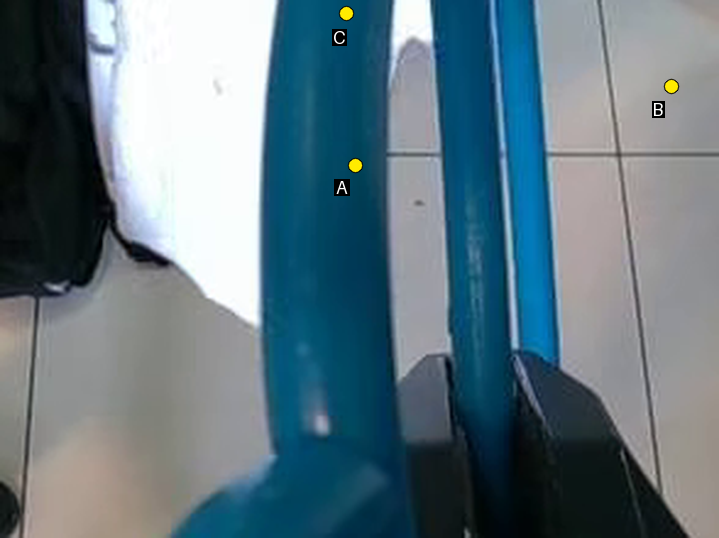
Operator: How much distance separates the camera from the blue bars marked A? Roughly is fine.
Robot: 0.06 m
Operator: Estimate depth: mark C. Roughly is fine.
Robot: 0.06 m
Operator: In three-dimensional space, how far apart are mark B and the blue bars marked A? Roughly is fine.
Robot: 1.01 m
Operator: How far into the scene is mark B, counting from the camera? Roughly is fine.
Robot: 1.00 m
